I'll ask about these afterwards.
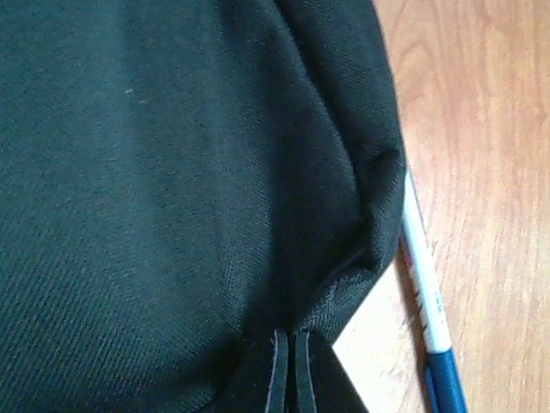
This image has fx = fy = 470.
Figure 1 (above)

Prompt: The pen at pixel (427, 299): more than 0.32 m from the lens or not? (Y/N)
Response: N

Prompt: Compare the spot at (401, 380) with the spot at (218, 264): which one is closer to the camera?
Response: the spot at (218, 264)

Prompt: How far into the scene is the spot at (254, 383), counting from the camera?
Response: 0.072 m

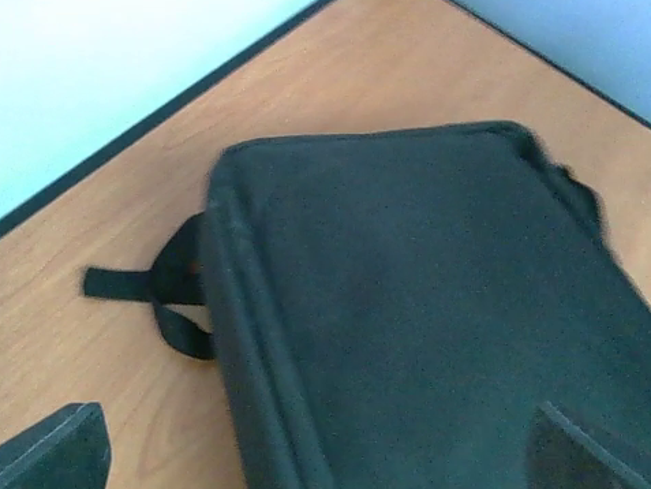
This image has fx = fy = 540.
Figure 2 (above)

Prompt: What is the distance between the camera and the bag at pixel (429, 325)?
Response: 0.321 m

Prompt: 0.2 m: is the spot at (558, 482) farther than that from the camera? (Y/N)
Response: N

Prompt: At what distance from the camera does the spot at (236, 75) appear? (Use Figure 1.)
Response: 0.187 m

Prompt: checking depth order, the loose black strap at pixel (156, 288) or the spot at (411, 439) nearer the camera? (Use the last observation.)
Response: the spot at (411, 439)

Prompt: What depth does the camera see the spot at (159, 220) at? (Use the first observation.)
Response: 0.161 m

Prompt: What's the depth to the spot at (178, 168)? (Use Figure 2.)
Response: 0.453 m

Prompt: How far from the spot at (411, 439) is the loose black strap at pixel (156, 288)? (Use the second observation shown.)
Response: 0.210 m

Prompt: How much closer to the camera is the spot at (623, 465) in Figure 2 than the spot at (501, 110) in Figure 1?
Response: 0.178 m

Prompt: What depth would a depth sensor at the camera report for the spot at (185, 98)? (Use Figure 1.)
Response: 0.176 m

